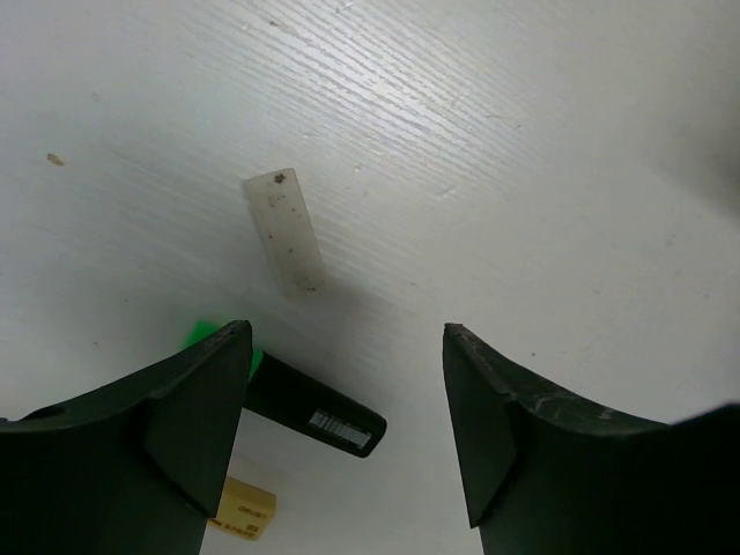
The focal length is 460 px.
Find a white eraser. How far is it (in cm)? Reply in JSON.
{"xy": [279, 211], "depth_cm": 18.6}
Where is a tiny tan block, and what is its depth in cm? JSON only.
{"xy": [248, 508], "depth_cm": 22.4}
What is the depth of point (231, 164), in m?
0.19
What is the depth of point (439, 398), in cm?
23.5
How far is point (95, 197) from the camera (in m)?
0.18
